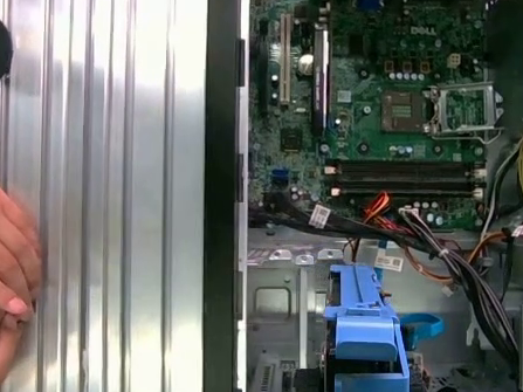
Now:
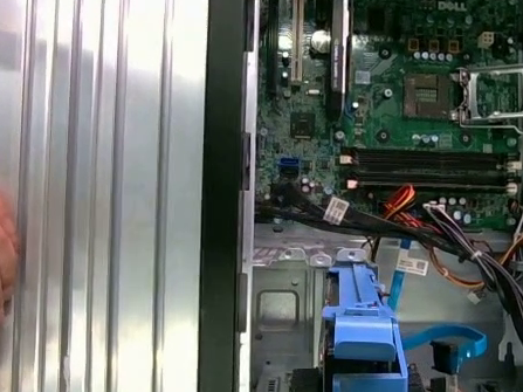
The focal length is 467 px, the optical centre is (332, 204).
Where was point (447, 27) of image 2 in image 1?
[419, 50]
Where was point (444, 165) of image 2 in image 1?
[418, 173]
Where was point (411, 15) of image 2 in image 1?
[386, 40]
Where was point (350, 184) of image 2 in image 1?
[333, 192]
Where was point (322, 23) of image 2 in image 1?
[307, 49]
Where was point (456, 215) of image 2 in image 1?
[429, 218]
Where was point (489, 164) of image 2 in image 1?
[458, 171]
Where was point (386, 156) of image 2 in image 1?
[367, 166]
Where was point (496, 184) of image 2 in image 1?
[464, 189]
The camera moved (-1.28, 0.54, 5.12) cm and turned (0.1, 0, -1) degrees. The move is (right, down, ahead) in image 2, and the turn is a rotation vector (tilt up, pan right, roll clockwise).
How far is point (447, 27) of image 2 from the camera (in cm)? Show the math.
Match in image 1: (419, 50)
Lens distortion: small
With the camera's turn undone = (419, 50) rotated by (-0.1, 0, 1) degrees = (422, 52)
Disparity in x = 422 − 447 = -25 px
Pixels from centre = 422 − 332 = 90 px
Depth = (focal length × move right − pixels from centre × move ahead) / disparity = (467 × (-1.28) − 90 × 5.12) / (-25) = (-597.76 − 460.8) / (-25) = -1058.56 / (-25) = 42.3 cm
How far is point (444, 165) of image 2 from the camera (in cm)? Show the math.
Match in image 1: (418, 173)
Lens distortion: small
With the camera's turn undone = (418, 173) rotated by (-0.1, 0, 1) degrees = (419, 175)
Disparity in x = 419 − 444 = -25 px
Pixels from centre = 419 − 332 = 87 px
Depth = (focal length × move right − pixels from centre × move ahead) / disparity = (467 × (-1.28) − 87 × 5.12) / (-25) = (-597.76 − 445.44) / (-25) = -1043.2 / (-25) = 41.7 cm
